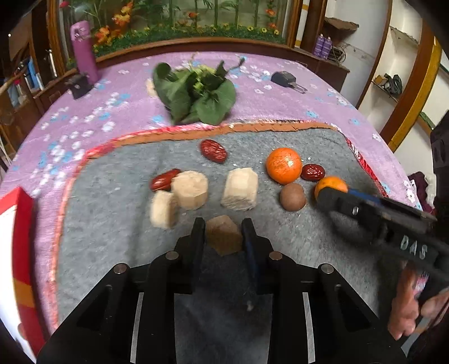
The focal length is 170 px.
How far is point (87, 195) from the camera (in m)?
0.138
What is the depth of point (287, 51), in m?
1.015
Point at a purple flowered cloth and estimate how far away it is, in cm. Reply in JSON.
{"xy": [119, 106], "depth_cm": 25.4}
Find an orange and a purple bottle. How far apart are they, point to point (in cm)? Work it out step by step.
Orange: at (284, 165), depth ≈ 14.7 cm
Purple bottle: at (318, 52), depth ≈ 94.4 cm
Offset across the image ≈ 129.7 cm
Depth offset = 94.4 - 14.7 = 79.7 cm
Distance = √(offset across the image² + depth offset²) = √(129.7² + 79.7²) = 152.2 cm
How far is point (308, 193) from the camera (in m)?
0.162
